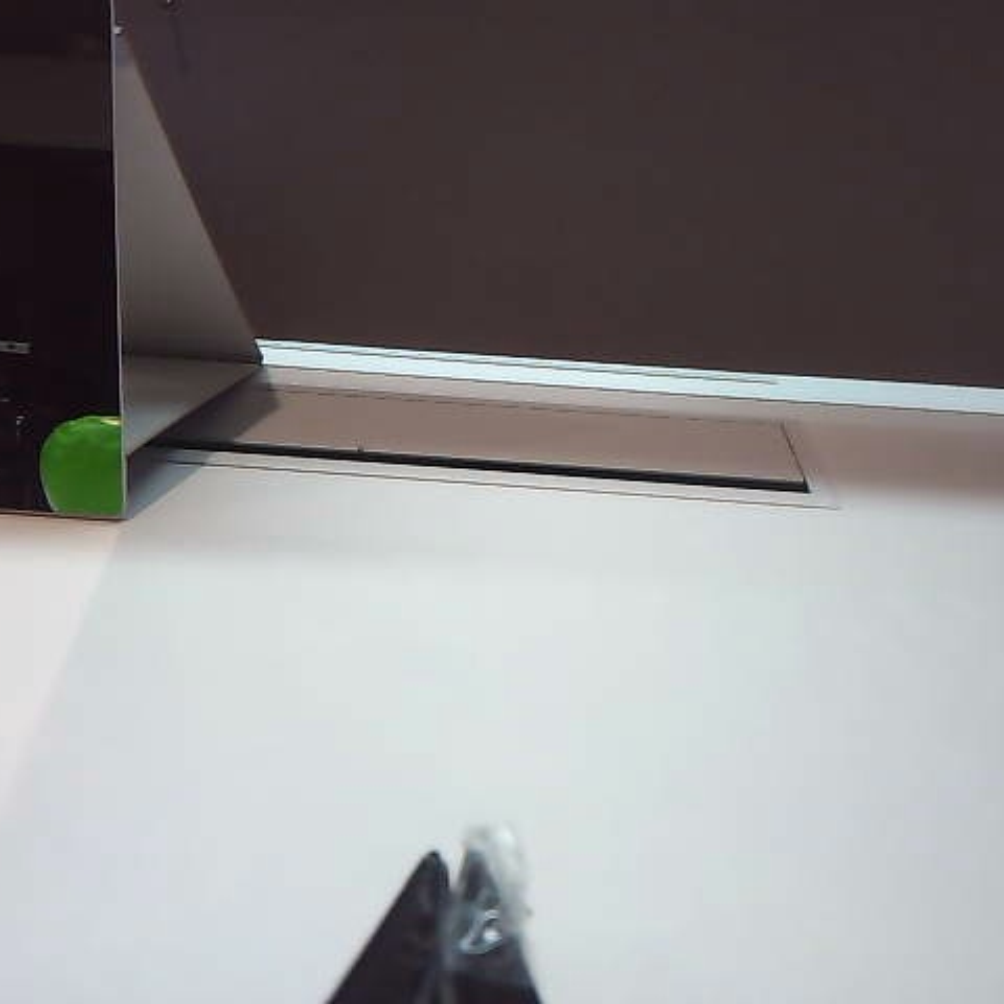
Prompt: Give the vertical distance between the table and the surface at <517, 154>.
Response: about 14.9 cm

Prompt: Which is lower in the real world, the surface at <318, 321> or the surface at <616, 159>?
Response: the surface at <318, 321>

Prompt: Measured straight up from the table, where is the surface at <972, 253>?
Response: about 10.7 cm

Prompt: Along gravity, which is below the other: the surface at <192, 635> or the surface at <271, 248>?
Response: the surface at <192, 635>

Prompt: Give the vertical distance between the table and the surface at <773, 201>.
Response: about 13.1 cm

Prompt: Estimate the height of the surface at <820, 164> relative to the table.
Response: about 15.4 cm

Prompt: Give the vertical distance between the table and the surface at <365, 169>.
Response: about 13.4 cm

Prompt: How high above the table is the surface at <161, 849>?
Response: about 0.0 cm

